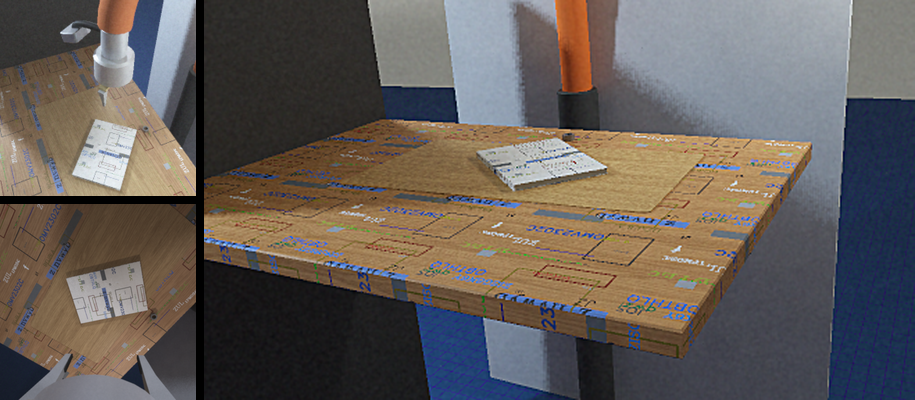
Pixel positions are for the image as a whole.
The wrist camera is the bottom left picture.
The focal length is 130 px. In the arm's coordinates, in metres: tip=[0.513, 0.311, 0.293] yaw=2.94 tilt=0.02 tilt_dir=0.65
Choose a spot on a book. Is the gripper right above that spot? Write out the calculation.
Book: at (108, 292)
Where the gripper would land: (112, 297)
Error right in the picture ~ -0.011 m
Error up in the picture ~ 0.013 m
Picture right, in the arm's axes = (cos(yaw), sin(yaw)) = (cos(2.94), sin(2.94)) = (-0.980, 0.200)
Picture up, in the arm's axes = (-sin(yaw), cos(yaw)) = (-0.200, -0.980)
Move = error right * picture right + error up * picture up = -0.011 * (-0.980, 0.200) + 0.013 * (-0.200, -0.980) = (0.008, -0.015) m
New position = tip + move = (0.513, 0.311) + (0.008, -0.015) = (0.521, 0.296) m
Length of the move = sqrt(0.008**2 + (-0.015)**2) = 0.017 m
Lined up (within 0.02 m)? 0.017 < 0.02, so yes
